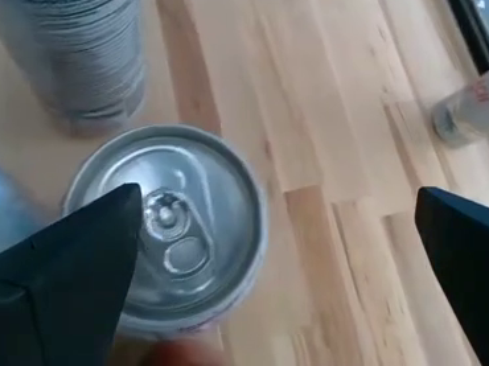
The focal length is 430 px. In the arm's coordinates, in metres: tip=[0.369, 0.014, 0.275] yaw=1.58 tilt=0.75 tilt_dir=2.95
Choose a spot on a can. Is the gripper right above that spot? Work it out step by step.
Can: pixel (205, 212)
Spot straight below the gripper: (277, 210)
Offset right in the image ≈ -0.020 m
Offset up in the image ≈ -0.002 m
Image right, in the arm's axes = (cos(yaw), sin(yaw)) = (cos(1.58), sin(1.58)) = (-0.009, 1.000)
Image up, in the arm's axes = (-sin(yaw), cos(yaw)) = (-1.000, -0.009)
Move = offset right × image right + offset up × image up = -0.020 × (-0.009, 1.000) + (-0.002) × (-1.000, -0.009) = (0.002, -0.020) m
New position = tip + move = (0.369, 0.014) + (0.002, -0.020) = (0.371, -0.006) m
Length of the move = √(0.002² + (-0.020)²) = 0.02010 m
Lined up (within 0.02 m)? 0.02010 ≥ 0.02, so no
